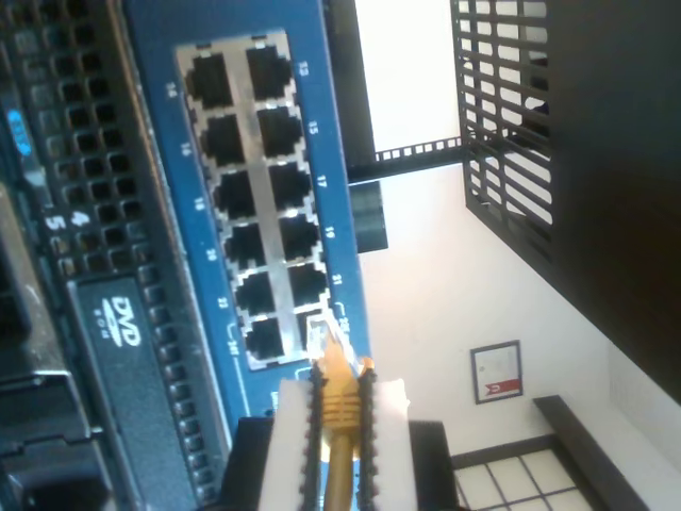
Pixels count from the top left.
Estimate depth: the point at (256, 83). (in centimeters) The point at (256, 83) sits about 15.4 centimeters away.
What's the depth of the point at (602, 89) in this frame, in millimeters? 327 millimeters or so.
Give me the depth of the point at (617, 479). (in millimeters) It's 3785 millimeters away.
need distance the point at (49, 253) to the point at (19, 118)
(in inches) Approximately 1.3 inches.
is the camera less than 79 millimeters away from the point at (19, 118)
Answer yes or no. No
